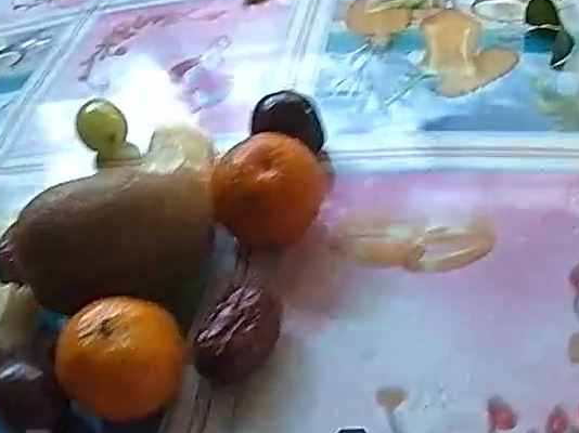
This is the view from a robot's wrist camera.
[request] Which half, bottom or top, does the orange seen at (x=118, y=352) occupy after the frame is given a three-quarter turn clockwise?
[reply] Bottom
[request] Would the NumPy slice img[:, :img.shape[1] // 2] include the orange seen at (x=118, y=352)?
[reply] Yes
